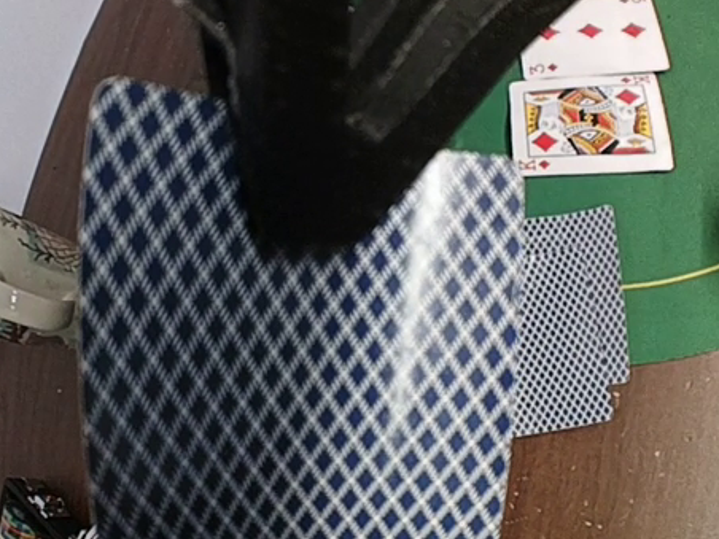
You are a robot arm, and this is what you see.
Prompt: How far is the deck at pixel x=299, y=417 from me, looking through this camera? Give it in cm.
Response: It's about 6.2 centimetres away.

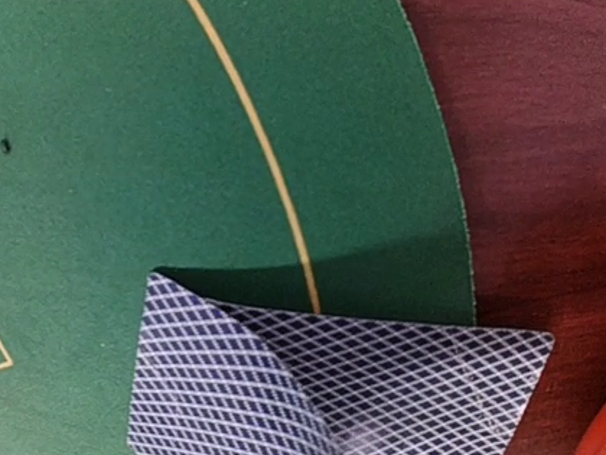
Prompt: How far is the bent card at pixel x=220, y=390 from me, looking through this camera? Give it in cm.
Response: It's about 10.6 centimetres away.

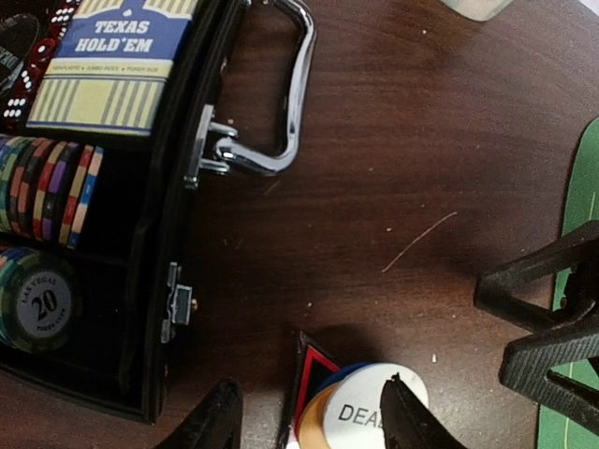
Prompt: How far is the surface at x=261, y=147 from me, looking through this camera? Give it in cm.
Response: It's about 13.8 centimetres away.

